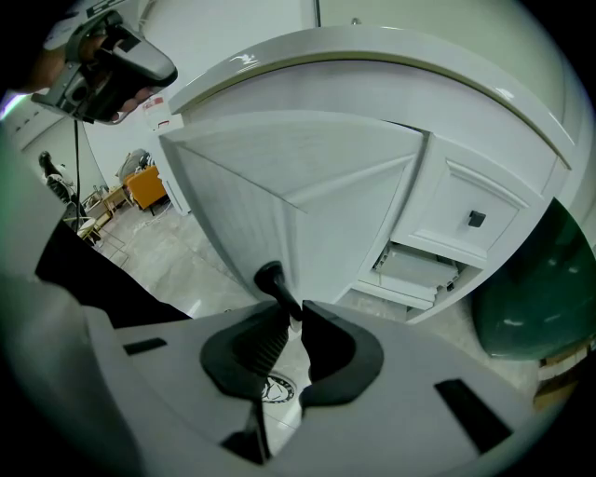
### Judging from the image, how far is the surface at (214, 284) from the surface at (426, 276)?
91.1 cm

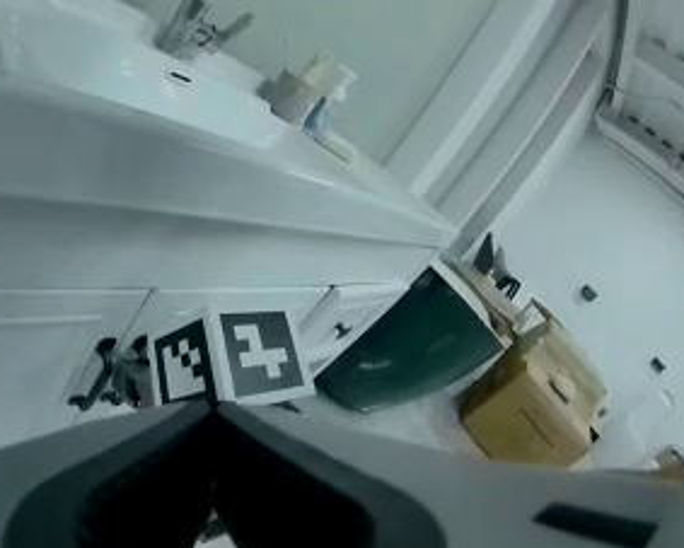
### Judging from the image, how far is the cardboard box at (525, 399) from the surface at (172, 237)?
208.2 cm

